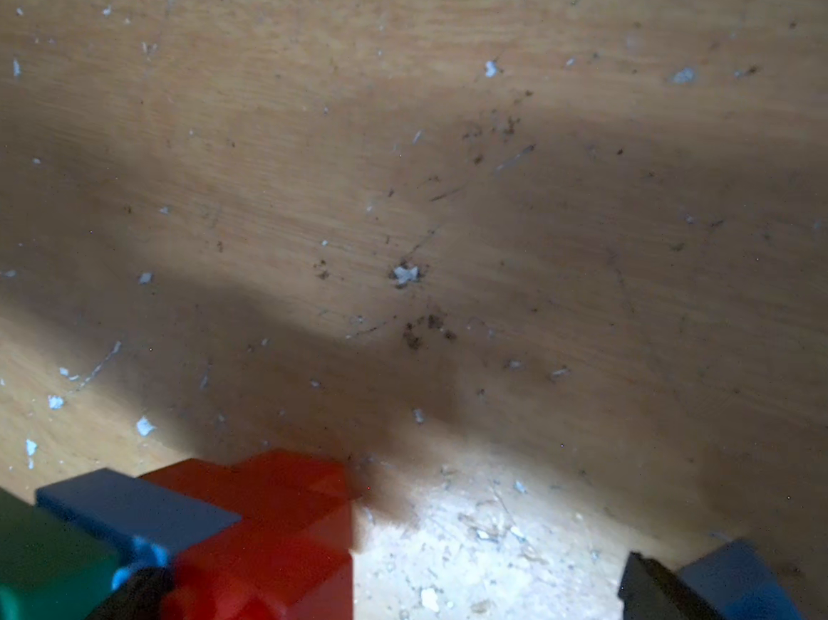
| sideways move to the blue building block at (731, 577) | Right 7.5 centimetres. |
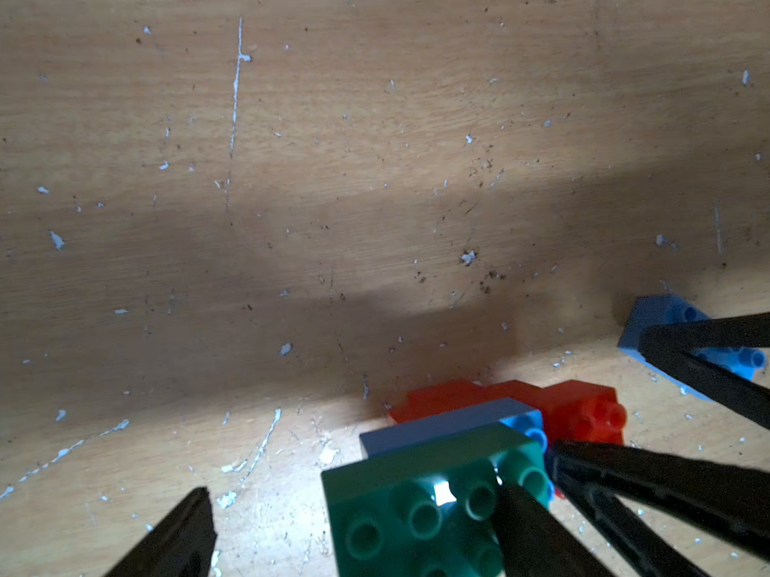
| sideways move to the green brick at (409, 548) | Right 1.4 centimetres. |
